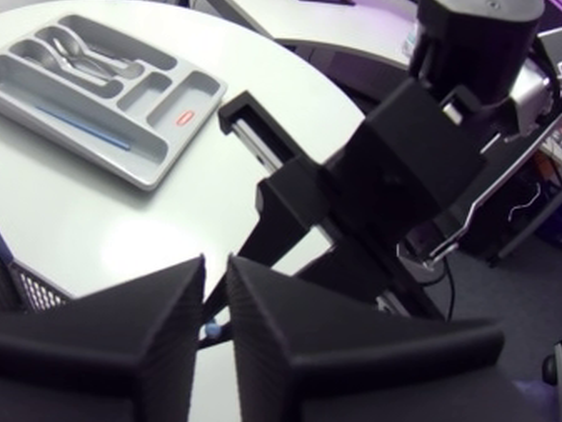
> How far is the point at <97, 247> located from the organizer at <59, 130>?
approximately 16.2 cm
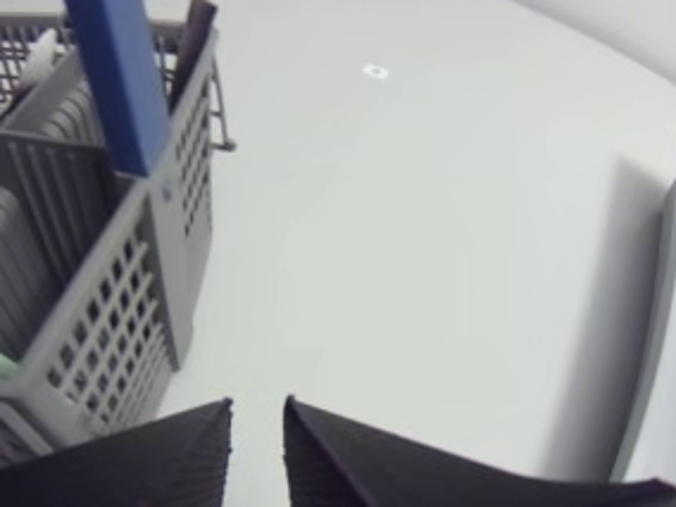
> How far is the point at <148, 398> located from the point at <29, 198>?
approximately 9.0 cm
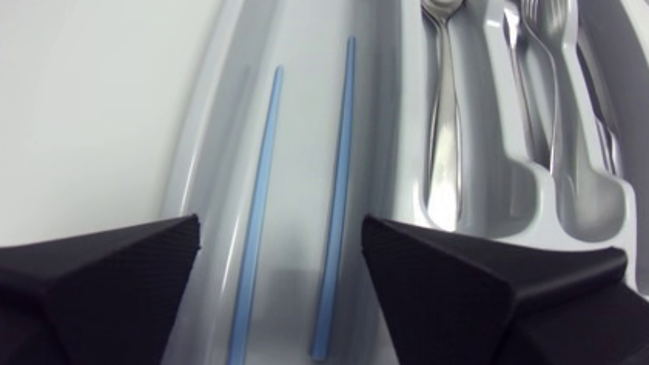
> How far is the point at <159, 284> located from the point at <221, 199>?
approximately 7.5 cm
